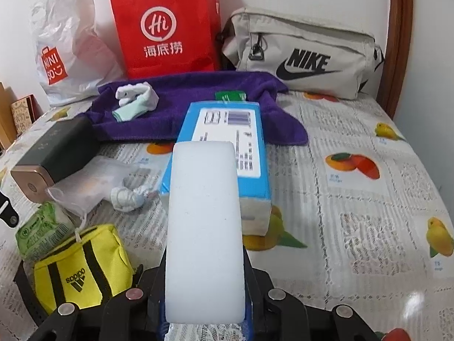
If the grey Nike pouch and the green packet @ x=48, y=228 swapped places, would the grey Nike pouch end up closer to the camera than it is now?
yes

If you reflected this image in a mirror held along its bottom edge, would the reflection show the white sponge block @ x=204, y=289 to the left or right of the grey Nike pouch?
left

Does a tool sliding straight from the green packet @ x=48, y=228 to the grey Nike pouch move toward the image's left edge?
no

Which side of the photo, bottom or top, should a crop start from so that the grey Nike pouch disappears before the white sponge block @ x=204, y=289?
top

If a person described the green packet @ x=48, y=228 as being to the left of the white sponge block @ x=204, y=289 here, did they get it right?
yes

